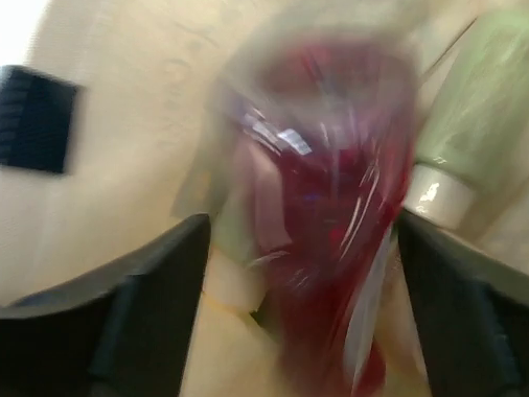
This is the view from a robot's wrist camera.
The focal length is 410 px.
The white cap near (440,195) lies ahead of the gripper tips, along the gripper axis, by 9.4 cm.
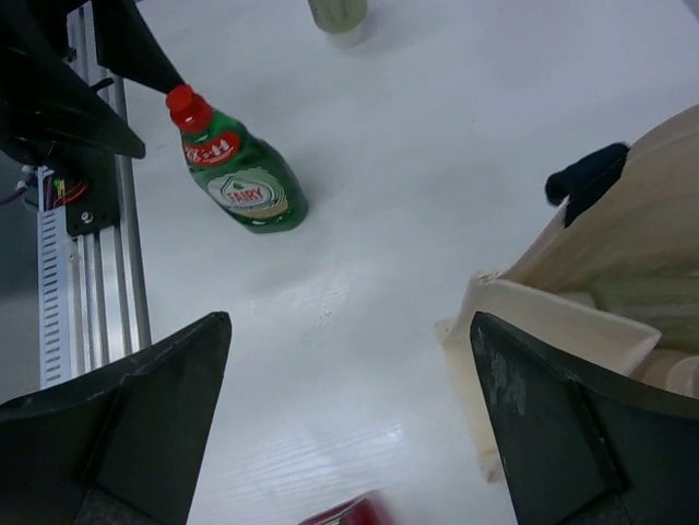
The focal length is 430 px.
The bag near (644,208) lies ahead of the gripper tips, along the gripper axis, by 13.4 cm.
